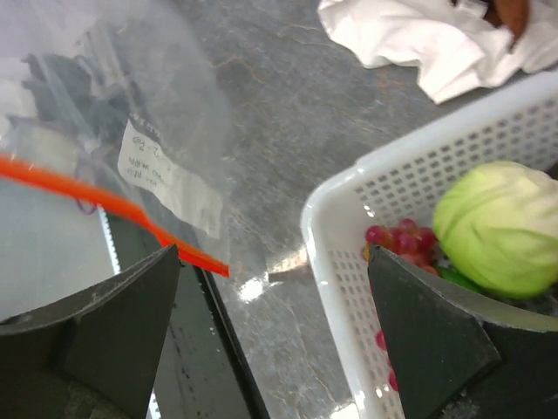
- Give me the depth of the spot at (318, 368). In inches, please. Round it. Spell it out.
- Fourteen inches
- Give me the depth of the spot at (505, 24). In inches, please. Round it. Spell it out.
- Twelve inches
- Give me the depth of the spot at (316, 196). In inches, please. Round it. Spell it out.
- Eleven inches
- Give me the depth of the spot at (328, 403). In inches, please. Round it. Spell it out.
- Thirteen inches
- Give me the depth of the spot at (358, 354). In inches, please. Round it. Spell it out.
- Nine inches
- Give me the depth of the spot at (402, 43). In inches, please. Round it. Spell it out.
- Fifteen inches
